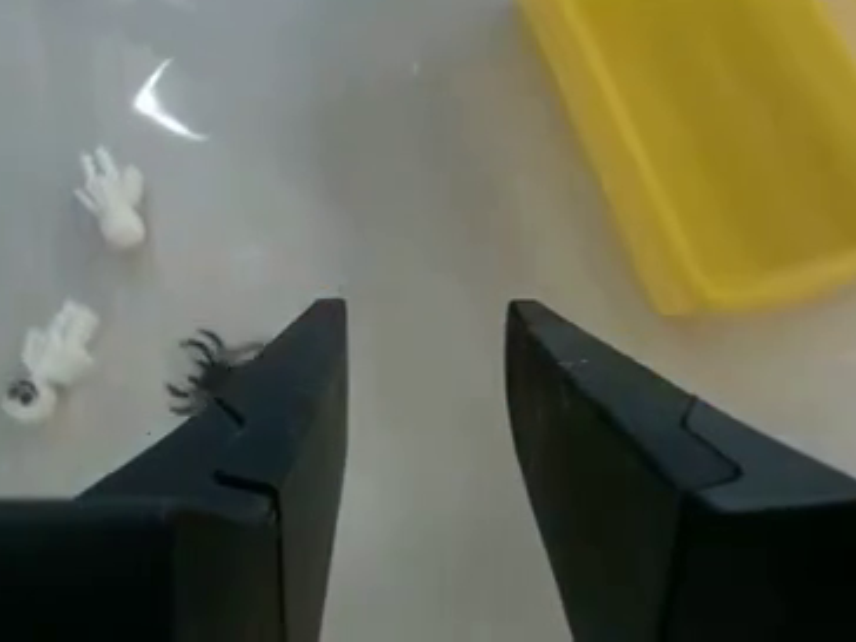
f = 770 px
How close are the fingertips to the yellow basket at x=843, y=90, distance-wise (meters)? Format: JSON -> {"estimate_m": 0.194}
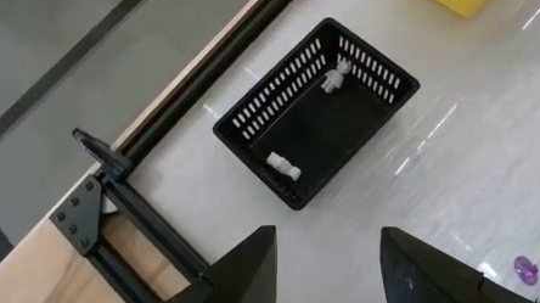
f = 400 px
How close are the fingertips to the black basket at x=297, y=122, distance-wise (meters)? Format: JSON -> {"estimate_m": 0.300}
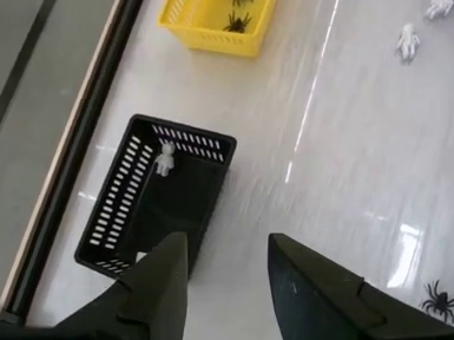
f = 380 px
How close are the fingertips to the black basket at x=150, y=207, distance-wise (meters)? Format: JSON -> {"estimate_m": 0.300}
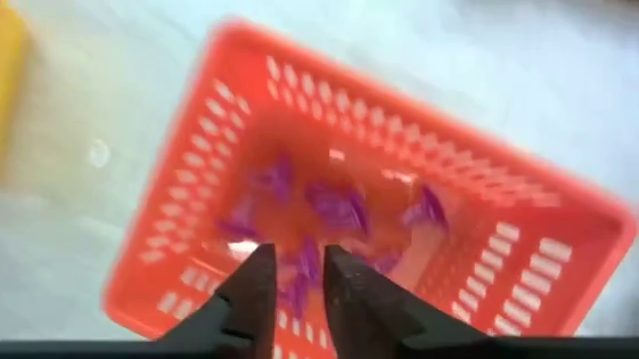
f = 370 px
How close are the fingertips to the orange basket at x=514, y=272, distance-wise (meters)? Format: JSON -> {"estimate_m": 0.100}
